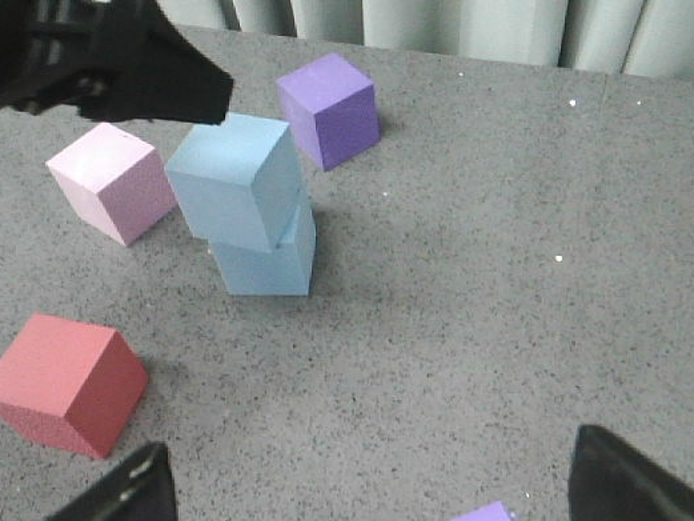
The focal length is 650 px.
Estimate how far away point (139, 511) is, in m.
0.097
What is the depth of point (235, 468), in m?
0.407
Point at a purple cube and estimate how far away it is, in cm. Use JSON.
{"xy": [327, 96], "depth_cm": 52.8}
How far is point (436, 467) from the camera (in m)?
0.398
